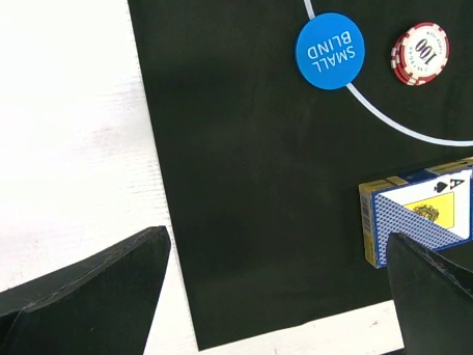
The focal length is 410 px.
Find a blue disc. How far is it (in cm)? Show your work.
Position in the image: (329, 44)
Edges: (330, 12), (330, 89)
Span in pixels = 89 - 12 = 77 px
Physical span ~ 5.0 cm
Depth = focal length * physical span / span in pixels = 410 * 5.0 / 77 = 26.6 cm
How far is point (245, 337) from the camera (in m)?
0.331
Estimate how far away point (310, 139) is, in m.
0.298
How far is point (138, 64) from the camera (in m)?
0.252
